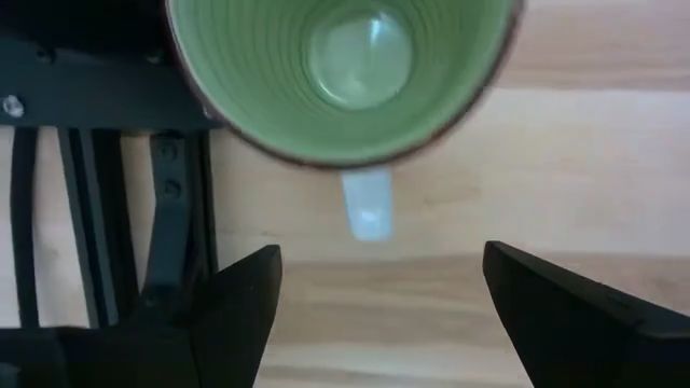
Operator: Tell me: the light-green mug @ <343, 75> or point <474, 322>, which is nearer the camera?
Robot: Looks like the light-green mug @ <343, 75>.
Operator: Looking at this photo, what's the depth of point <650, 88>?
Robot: I'd estimate 17.3 cm.
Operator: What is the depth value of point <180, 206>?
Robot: Roughly 18.3 cm.
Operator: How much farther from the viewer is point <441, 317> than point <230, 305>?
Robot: Roughly 14.7 cm farther from the camera.
